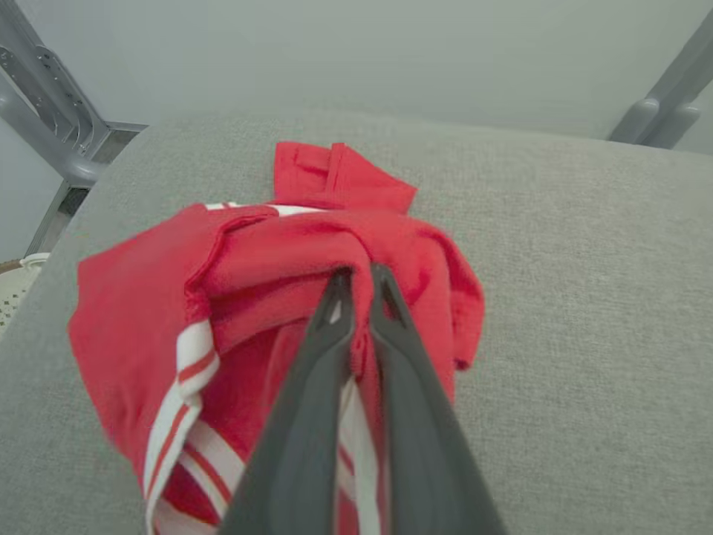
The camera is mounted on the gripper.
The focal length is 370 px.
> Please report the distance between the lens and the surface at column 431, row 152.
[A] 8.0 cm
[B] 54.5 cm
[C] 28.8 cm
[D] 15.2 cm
[C] 28.8 cm
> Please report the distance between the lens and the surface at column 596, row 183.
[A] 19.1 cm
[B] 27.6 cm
[B] 27.6 cm
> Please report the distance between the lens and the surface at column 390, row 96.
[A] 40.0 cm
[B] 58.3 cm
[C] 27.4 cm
[B] 58.3 cm
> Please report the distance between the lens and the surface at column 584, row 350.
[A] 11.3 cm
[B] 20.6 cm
[B] 20.6 cm
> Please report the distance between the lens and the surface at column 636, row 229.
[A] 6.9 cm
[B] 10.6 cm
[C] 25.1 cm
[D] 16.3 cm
[C] 25.1 cm
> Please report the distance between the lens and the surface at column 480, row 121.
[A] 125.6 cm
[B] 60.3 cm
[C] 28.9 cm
[B] 60.3 cm
